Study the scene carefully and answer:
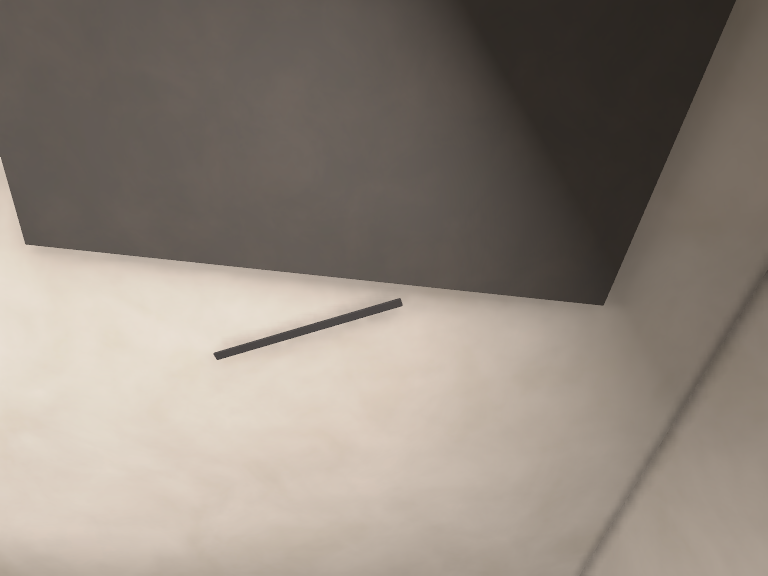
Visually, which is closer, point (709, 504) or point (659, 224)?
point (659, 224)

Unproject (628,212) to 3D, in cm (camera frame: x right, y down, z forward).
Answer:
(48.7, -15.0, 75.7)

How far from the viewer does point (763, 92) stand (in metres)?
0.72

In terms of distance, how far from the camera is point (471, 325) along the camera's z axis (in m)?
0.93

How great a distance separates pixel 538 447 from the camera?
3.670ft

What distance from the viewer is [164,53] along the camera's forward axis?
2.003ft

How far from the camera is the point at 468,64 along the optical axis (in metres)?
0.63

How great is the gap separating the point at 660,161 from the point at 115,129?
98.7cm

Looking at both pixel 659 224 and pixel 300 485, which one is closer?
pixel 659 224

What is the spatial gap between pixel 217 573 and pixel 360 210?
1399 millimetres

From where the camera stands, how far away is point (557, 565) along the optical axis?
1.39 m

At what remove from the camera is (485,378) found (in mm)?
999

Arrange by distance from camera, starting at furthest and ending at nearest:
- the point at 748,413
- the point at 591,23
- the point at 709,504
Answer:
the point at 709,504, the point at 748,413, the point at 591,23

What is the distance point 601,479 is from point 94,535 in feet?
5.31

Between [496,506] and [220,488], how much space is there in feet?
2.84

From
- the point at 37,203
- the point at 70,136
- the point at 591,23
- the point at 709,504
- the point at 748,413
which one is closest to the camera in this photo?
the point at 591,23

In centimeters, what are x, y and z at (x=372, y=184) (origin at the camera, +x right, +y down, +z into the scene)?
(-2.2, -19.4, 71.3)

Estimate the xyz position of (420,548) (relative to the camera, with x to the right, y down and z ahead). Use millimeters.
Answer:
(126, 899, 1311)

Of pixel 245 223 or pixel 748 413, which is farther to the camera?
pixel 748 413

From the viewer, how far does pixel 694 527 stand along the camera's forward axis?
39.44 inches

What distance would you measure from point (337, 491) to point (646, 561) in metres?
0.95

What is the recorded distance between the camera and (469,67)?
636 millimetres

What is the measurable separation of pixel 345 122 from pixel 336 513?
115.2 cm
